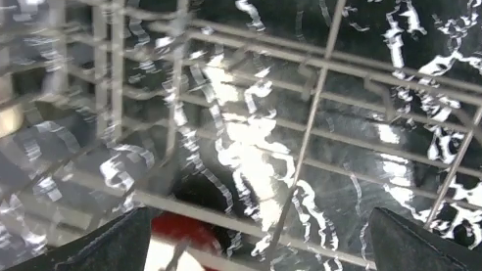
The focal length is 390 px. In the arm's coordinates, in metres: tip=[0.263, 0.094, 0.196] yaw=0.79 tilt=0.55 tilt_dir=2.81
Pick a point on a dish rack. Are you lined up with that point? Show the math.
Dish rack: at (182, 28)
Going straight down, the gripper lands at: (319, 110)
Error right in the picture: about -0.095 m
Error up in the picture: about 0.065 m
Picture right, in the arm's axes = (cos(yaw), sin(yaw)) = (cos(0.79), sin(0.79)) = (0.704, 0.710)
Picture up, in the arm's axes = (-sin(yaw), cos(yaw)) = (-0.710, 0.704)
Move = error right * picture right + error up * picture up = -0.095 * (0.704, 0.710) + 0.065 * (-0.710, 0.704) = (-0.113, -0.022) m
New position = tip + move = (0.263, 0.094) + (-0.113, -0.022) = (0.150, 0.072) m
Distance to move = sqrt((-0.113)^2 + (-0.022)^2) = 0.115 m
Lined up (within 0.02 m)? 0.115 >= 0.02, so no
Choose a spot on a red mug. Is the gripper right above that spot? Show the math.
Red mug: at (171, 226)
Going straight down, the gripper lands at: (319, 110)
Error right in the picture: about -0.119 m
Error up in the picture: about -0.100 m
Picture right, in the arm's axes = (cos(yaw), sin(yaw)) = (cos(0.79), sin(0.79)) = (0.704, 0.710)
Picture up, in the arm's axes = (-sin(yaw), cos(yaw)) = (-0.710, 0.704)
Move = error right * picture right + error up * picture up = -0.119 * (0.704, 0.710) + (-0.100) * (-0.710, 0.704) = (-0.013, -0.155) m
New position = tip + move = (0.263, 0.094) + (-0.013, -0.155) = (0.250, -0.061) m
Distance to move = sqrt((-0.013)^2 + (-0.155)^2) = 0.156 m
Lined up (within 0.02 m)? 0.156 >= 0.02, so no
